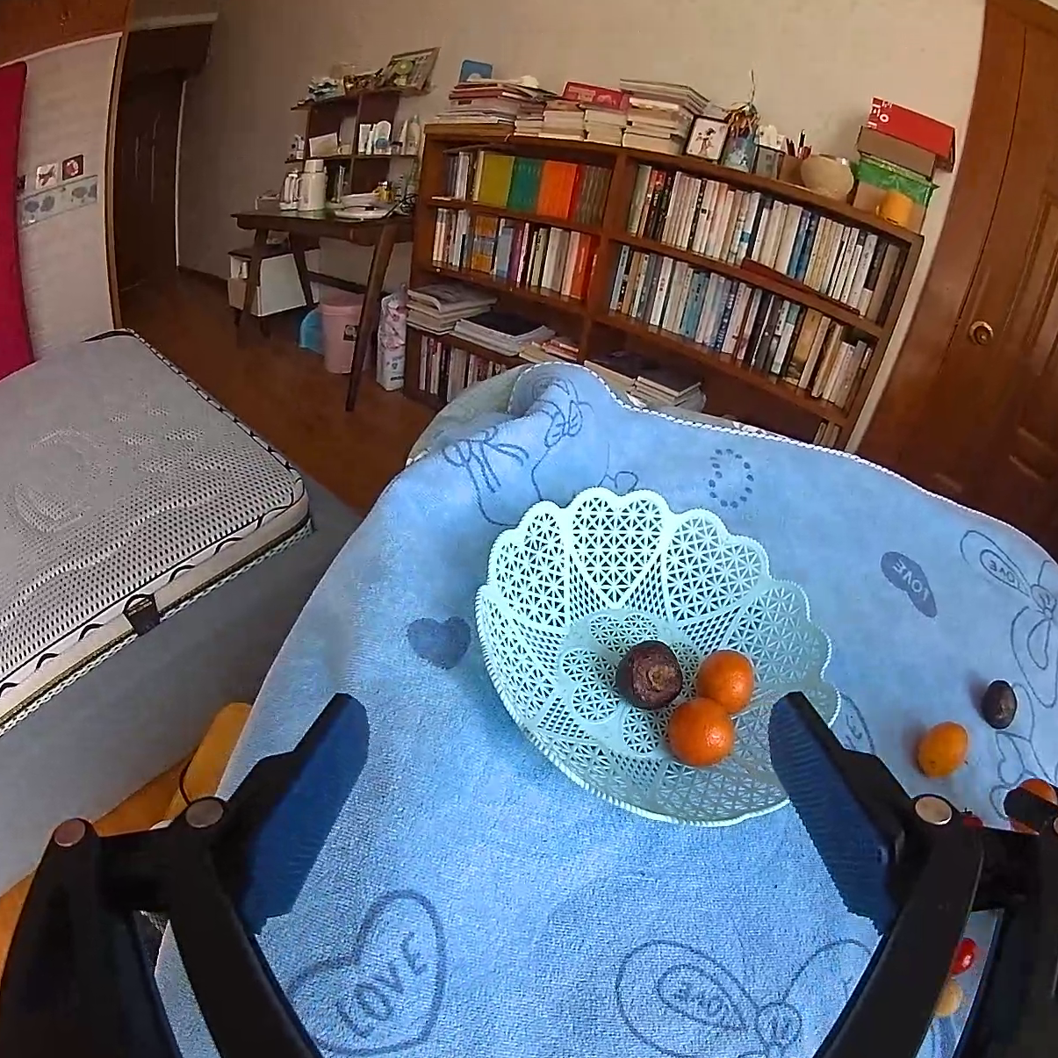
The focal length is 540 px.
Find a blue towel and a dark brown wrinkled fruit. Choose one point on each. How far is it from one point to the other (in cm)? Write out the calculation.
Blue towel: pixel (489, 943), depth: about 18.8 cm
Dark brown wrinkled fruit: pixel (650, 673), depth: about 29.3 cm
Gap in the image plane: about 12.9 cm
Depth gap = 29.3 - 18.8 = 10.5 cm
Straight-line distance = sqrt(gap in the image plane^2 + depth gap^2) = sqrt(12.9^2 + 10.5^2) = 16.6 cm
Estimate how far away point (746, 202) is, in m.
1.144
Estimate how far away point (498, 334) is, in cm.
178.8
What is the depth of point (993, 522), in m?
0.546
